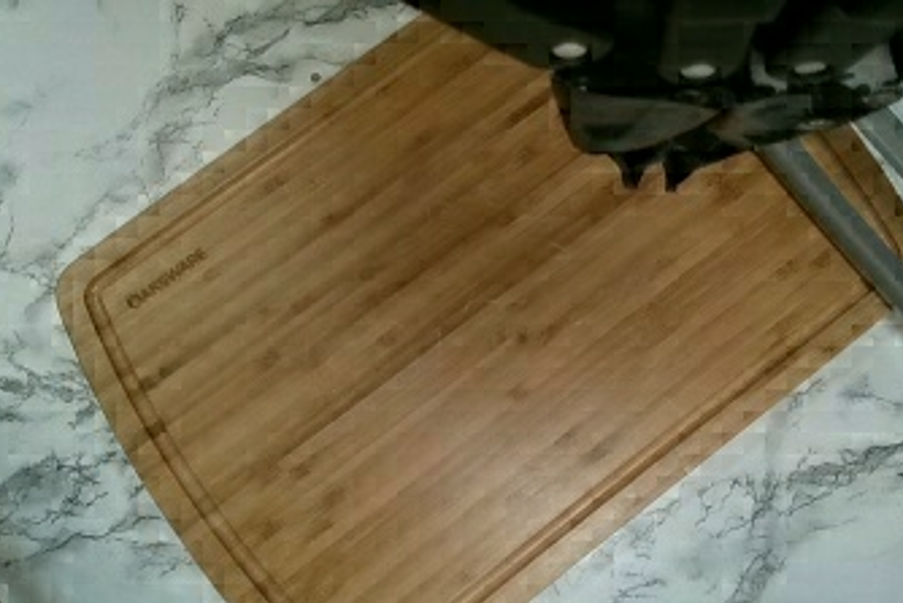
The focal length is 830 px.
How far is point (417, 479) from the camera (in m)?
0.441
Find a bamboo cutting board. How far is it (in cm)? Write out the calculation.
Position in the image: (463, 352)
Opposite edges: (176, 531), (613, 182)
Span in the image = sqrt((613 - 176)^2 + (531 - 182)^2) = 559 px
Real span: about 29.9 cm
Depth = focal length * real span / span in the image = 830 * 29.9 / 559 = 44.4 cm
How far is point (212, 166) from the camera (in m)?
0.467
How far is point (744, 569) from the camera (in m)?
0.446
